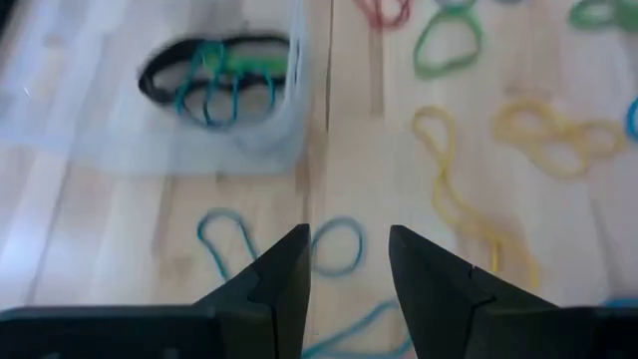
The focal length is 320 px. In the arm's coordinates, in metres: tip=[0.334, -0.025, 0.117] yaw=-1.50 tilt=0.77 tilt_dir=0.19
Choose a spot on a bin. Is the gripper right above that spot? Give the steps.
Bin: at (280, 131)
Where the gripper would land: (358, 280)
Offset right in the image ≈ -0.056 m
Offset up in the image ≈ 0.115 m
Image right, in the arm's axes = (cos(yaw), sin(yaw)) = (cos(-1.50), sin(-1.50)) = (0.071, -0.997)
Image up, in the arm's axes = (-sin(yaw), cos(yaw)) = (0.997, 0.071)
Move = offset right * image right + offset up * image up = -0.056 * (0.071, -0.997) + 0.115 * (0.997, 0.071) = (0.111, 0.064) m
Target = tip + move = (0.334, -0.025) + (0.111, 0.064) = (0.445, 0.039) m
Distance to move = sqrt(0.111^2 + 0.064^2) = 0.128 m
Lined up (within 0.02 m)? 0.128 >= 0.02, so no
